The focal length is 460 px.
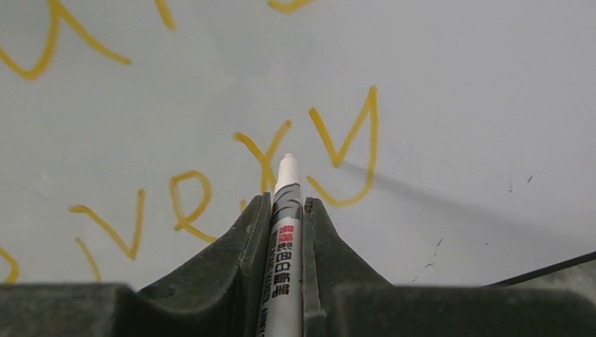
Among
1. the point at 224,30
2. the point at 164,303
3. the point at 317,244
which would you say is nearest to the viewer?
the point at 164,303

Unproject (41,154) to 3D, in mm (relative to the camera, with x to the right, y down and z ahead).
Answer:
(-115, -6, 208)

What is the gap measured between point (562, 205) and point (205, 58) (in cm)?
19.4

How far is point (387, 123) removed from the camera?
0.206 meters

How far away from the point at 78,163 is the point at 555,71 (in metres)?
0.217

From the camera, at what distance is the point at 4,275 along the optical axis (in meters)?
0.246

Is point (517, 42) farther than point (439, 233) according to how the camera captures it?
No

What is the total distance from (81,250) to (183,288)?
0.188 meters

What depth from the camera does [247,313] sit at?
8.8 centimetres

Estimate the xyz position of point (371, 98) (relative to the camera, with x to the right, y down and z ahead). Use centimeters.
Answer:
(3.2, -3.1, 19.9)

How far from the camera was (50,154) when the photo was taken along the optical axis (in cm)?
20.8

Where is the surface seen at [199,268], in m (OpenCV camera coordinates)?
(-0.019, 0.019, 0.089)

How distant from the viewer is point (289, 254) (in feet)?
0.378

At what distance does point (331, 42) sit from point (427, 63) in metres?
0.042

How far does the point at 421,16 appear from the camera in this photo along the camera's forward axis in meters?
0.180

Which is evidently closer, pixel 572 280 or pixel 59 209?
pixel 59 209

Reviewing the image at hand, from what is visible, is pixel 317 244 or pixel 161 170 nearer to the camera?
pixel 317 244

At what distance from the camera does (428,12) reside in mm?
179

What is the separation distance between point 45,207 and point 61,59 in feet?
0.258

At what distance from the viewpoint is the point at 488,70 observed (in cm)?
19.4

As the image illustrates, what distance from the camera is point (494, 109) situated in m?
0.204

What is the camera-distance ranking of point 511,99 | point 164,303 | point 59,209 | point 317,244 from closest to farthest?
point 164,303, point 317,244, point 511,99, point 59,209
